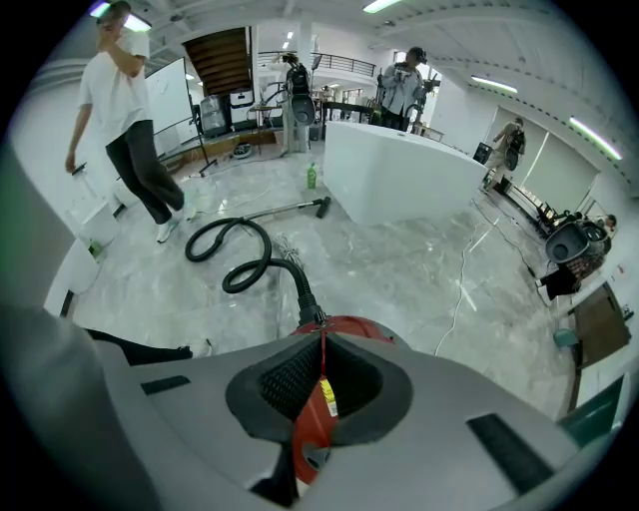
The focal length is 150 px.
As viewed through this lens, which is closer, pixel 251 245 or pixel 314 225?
pixel 251 245

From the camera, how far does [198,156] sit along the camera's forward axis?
2.239m

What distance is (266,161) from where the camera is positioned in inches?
74.97

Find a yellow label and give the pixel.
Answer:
(328, 397)

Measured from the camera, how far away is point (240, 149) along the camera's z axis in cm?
205.5

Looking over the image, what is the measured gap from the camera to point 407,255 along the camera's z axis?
34.54 inches

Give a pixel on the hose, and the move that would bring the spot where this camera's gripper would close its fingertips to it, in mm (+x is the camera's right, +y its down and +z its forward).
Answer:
(249, 264), offset (-380, -14, 646)

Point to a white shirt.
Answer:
(121,99)

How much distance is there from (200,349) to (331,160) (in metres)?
1.504

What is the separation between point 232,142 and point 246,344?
3638mm

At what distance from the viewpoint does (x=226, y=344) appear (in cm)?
53.5

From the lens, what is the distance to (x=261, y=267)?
65.5cm

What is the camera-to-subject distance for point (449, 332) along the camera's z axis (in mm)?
577

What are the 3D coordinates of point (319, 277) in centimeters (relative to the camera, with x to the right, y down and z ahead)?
(-1.1, 10.4, 76.5)

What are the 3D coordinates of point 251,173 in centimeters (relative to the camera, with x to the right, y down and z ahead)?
(-87.4, -104.2, 161.5)

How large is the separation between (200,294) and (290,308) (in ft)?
1.640

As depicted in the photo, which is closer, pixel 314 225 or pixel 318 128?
pixel 314 225

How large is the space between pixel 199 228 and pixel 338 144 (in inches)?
48.49

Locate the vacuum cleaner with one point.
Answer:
(349, 326)

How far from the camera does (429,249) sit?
0.928m
